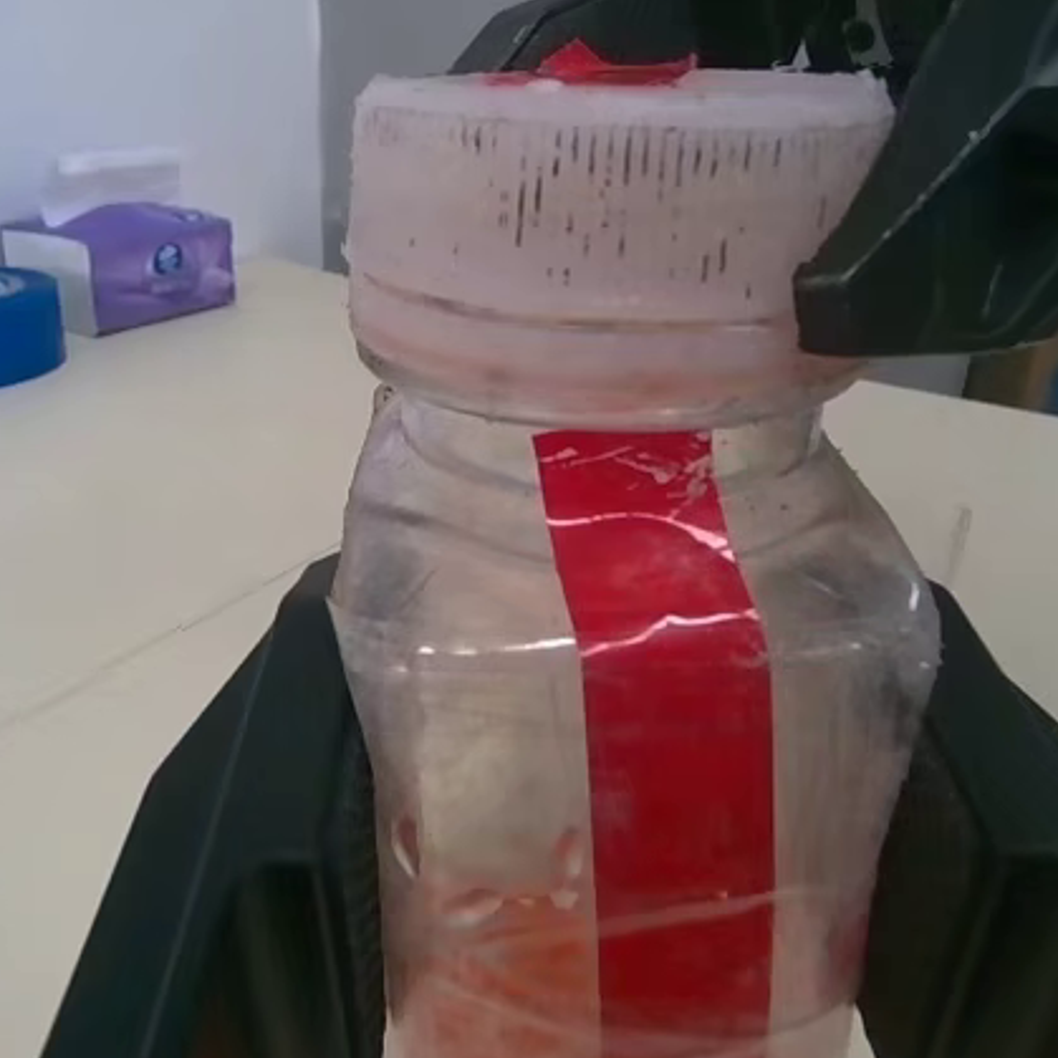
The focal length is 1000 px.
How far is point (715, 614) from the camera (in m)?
0.060
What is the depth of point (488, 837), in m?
0.064
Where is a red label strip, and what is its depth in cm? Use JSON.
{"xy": [660, 602], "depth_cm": 6.1}
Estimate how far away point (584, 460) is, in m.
0.065
